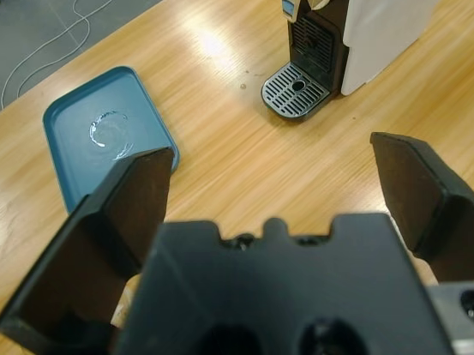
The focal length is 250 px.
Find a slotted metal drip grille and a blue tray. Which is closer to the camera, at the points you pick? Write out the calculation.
Slotted metal drip grille: at (290, 102), depth ≈ 35.7 cm
Blue tray: at (105, 121), depth ≈ 40.8 cm
Compare the depths: 35.7 < 40.8
Closer: slotted metal drip grille
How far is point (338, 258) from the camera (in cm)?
5.0
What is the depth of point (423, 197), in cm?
8.2
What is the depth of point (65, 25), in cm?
170.1
